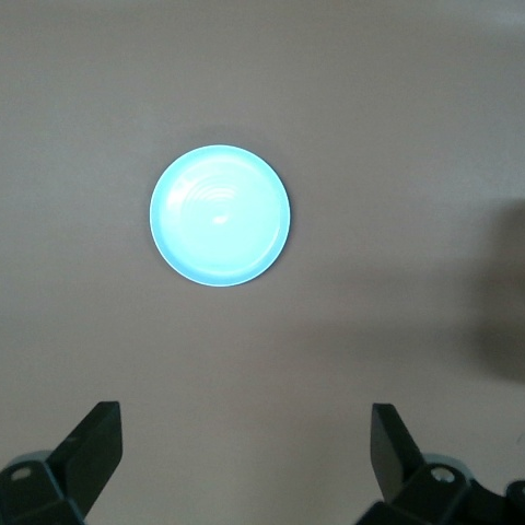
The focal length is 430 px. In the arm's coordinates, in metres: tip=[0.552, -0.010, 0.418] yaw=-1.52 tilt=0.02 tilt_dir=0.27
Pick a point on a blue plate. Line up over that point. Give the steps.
Blue plate: at (219, 205)
Where the gripper would land: (267, 292)
Error right in the picture ≈ -0.062 m
Error up in the picture ≈ 0.120 m
Picture right, in the arm's axes = (cos(yaw), sin(yaw)) = (cos(-1.52), sin(-1.52)) = (0.051, -0.999)
Picture up, in the arm's axes = (-sin(yaw), cos(yaw)) = (0.999, 0.051)
Move = error right × picture right + error up × picture up = -0.062 × (0.051, -0.999) + 0.120 × (0.999, 0.051) = (0.117, 0.068) m
New position = tip + move = (0.552, -0.010) + (0.117, 0.068) = (0.669, 0.058) m
Distance to move = √(0.117² + 0.068²) = 0.135 m
Lined up already (within 0.02 m)? 0.135 ≥ 0.02, so no
